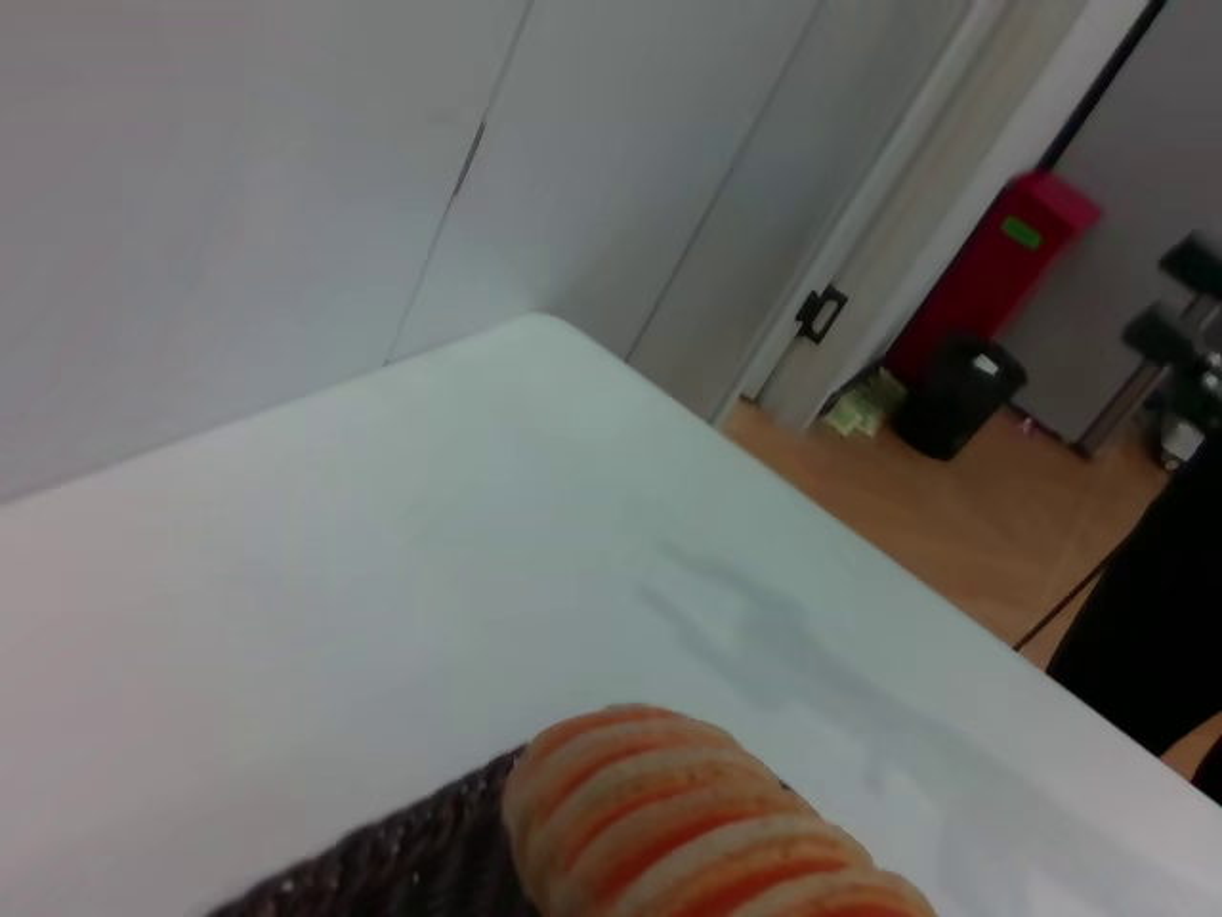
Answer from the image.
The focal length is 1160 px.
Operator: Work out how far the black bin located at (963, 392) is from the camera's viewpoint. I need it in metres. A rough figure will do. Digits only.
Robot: 2.55
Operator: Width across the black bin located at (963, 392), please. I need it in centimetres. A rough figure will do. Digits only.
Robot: 17
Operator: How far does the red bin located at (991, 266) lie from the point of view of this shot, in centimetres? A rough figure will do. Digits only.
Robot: 262
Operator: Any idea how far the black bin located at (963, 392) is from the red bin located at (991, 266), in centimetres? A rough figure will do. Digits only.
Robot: 31
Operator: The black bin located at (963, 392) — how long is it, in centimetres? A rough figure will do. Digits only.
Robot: 29
